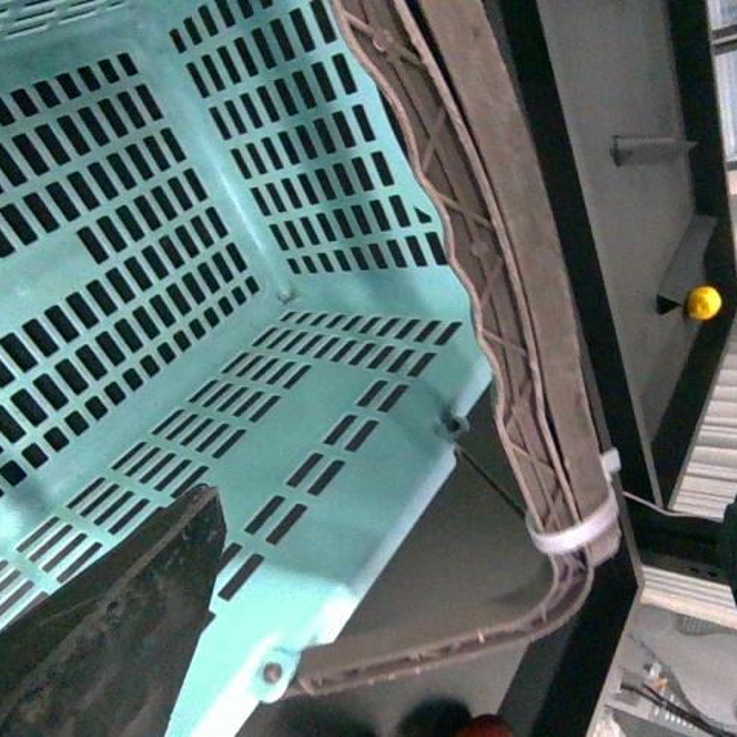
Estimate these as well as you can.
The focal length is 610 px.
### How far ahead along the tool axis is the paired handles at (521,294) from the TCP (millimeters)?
Approx. 49 millimeters.

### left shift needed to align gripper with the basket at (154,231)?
Yes.

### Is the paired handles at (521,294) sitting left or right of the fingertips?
Right.

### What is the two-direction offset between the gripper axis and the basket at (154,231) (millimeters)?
Left 166 millimeters and down 39 millimeters.

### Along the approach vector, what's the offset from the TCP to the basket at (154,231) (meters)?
Approx. 0.287 meters.

